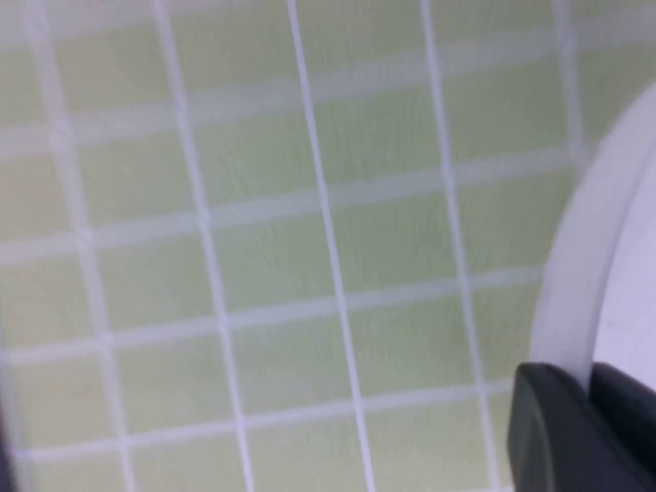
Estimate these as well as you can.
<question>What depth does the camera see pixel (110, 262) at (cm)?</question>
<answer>25.4</answer>
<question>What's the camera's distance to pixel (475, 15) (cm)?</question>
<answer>24.5</answer>
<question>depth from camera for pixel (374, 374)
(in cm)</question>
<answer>25.4</answer>
